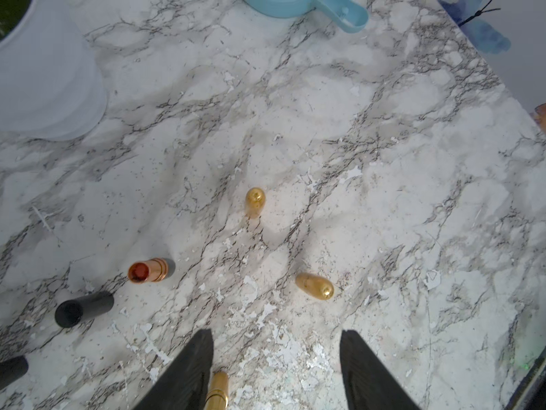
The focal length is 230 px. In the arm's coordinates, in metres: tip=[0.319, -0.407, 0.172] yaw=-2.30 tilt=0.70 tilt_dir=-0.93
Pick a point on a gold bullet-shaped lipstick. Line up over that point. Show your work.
Gold bullet-shaped lipstick: pixel (256, 198)
Where the gripper would land: (249, 292)
Gap right in the image ≈ -0.001 m
Gap up in the image ≈ 0.078 m
Image right, in the arm's axes = (cos(yaw), sin(yaw)) = (cos(-2.30), sin(-2.30)) = (-0.666, -0.746)
Image up, in the arm's axes = (-sin(yaw), cos(yaw)) = (0.746, -0.666)
Move = gap right × image right + gap up × image up = -0.001 × (-0.666, -0.746) + 0.078 × (0.746, -0.666) = (0.059, -0.051) m
Goal = tip + move = (0.319, -0.407) + (0.059, -0.051) = (0.378, -0.458) m
Length of the move = √(0.059² + (-0.051)²) = 0.078 m
Already lined up (within 0.02 m)? 0.078 ≥ 0.02, so no
